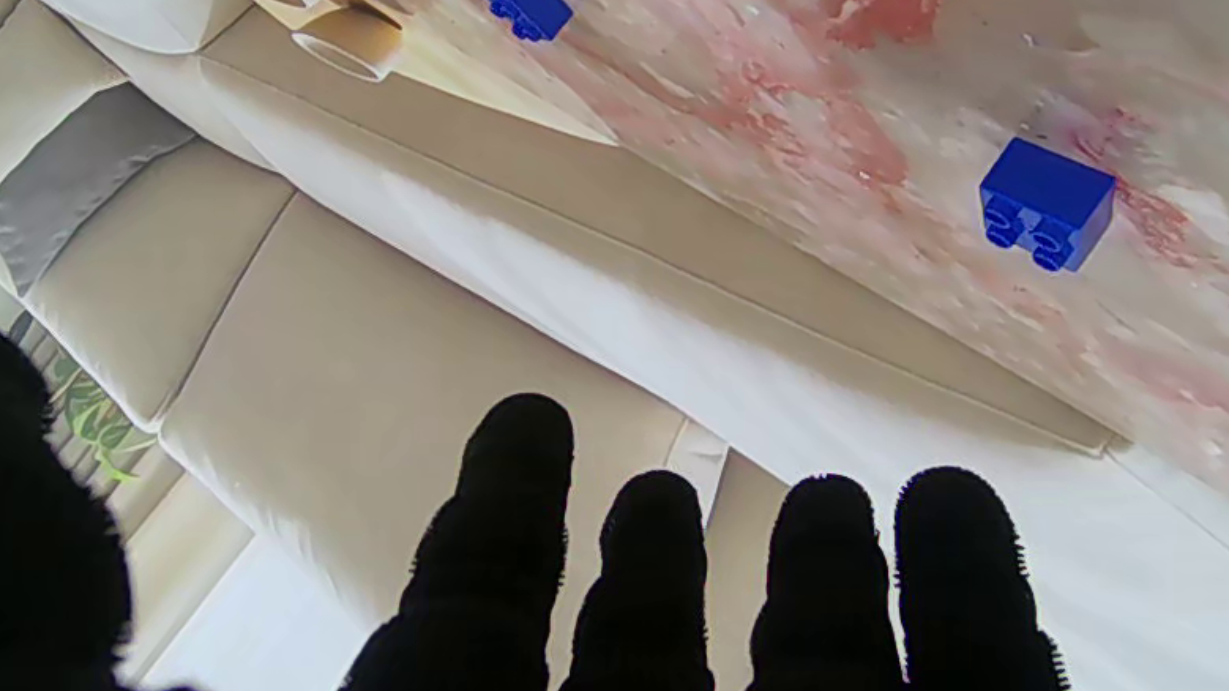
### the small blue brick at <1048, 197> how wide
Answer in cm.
3.6 cm

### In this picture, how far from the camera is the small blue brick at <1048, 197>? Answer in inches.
Approximately 9.8 in.

